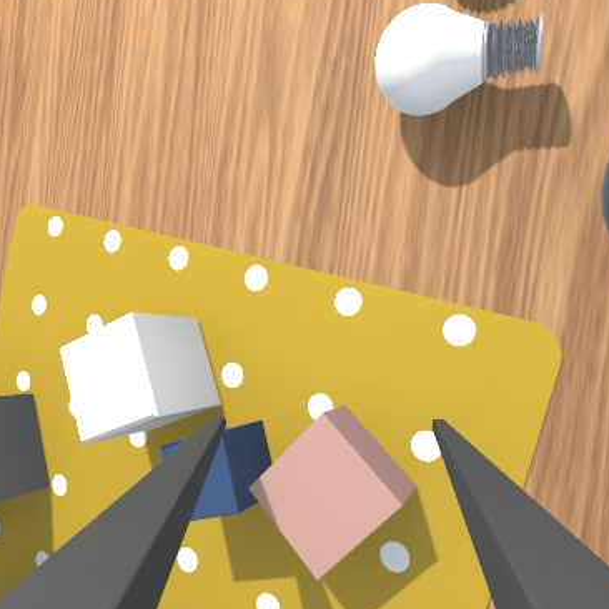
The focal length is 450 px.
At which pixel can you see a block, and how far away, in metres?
(331, 490), 0.153 metres

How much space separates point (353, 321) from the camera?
0.586ft

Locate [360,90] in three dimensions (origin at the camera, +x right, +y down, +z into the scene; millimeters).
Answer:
(23, -85, 188)

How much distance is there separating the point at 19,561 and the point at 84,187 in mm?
210

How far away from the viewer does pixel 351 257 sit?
0.599 feet

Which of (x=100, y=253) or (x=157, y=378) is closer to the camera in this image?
(x=157, y=378)

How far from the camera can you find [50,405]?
0.818 feet

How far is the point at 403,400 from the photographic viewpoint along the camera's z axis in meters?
0.167

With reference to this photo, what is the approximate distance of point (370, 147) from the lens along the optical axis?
0.602ft

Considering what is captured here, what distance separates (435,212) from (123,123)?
0.553 feet

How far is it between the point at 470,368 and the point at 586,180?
73mm

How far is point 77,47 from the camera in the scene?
26.3cm

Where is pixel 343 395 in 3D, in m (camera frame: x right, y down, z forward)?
(0.016, 0.037, 0.178)

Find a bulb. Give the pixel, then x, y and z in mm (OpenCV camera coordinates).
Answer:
(448, 55), at (45, -77, 145)

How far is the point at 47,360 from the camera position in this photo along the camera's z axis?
25.3cm

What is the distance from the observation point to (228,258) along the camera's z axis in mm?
207

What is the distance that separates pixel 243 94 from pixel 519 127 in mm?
119
